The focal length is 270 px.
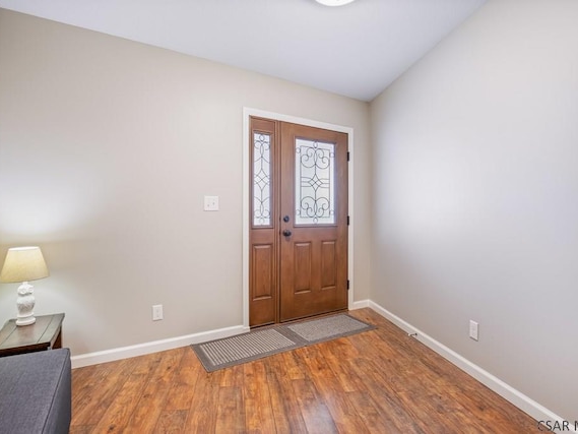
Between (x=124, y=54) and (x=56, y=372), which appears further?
(x=124, y=54)

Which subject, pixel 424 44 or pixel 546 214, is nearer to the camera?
pixel 546 214

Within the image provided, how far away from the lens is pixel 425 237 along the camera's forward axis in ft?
8.04

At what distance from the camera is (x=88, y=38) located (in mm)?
1958

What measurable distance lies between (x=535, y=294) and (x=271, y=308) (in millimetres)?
2016

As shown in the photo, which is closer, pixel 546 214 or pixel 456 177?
pixel 546 214

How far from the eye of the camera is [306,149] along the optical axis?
2924mm

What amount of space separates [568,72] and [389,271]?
2045 millimetres

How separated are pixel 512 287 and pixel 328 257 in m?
1.65

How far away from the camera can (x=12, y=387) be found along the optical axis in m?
0.98

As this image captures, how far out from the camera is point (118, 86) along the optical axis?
6.73 ft

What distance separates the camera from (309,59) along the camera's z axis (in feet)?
7.97

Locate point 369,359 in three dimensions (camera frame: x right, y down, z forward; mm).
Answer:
(629, 1128, 2154)

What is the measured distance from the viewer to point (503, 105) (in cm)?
178

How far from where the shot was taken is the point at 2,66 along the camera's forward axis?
173 cm

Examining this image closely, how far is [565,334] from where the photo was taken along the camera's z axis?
1.48 m

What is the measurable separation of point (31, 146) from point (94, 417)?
1.81 m

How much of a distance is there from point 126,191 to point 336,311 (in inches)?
97.5

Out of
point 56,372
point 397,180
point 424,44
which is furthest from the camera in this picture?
point 397,180

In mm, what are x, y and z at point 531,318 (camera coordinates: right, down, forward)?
(1416, 595, 1632)

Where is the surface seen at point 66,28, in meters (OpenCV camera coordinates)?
(-1.63, -1.38, 1.89)

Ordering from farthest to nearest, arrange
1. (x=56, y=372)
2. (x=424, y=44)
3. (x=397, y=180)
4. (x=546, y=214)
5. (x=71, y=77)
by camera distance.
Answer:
(x=397, y=180), (x=424, y=44), (x=71, y=77), (x=546, y=214), (x=56, y=372)

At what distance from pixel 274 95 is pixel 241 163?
800 millimetres
